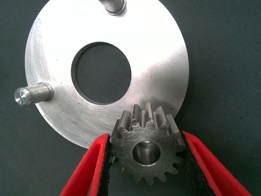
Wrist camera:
measured depth of pixel x=9, y=21 ... 0.135 m
measured depth of the disc at x=159, y=61 ... 0.118 m
measured depth of the planetary gear at x=147, y=151 ... 0.090 m
measured depth of pixel x=15, y=13 ... 0.133 m
measured depth of pixel x=151, y=38 ... 0.115 m
measured depth of pixel x=86, y=34 ... 0.122 m
pixel x=253, y=177 distance from lens ... 0.133 m
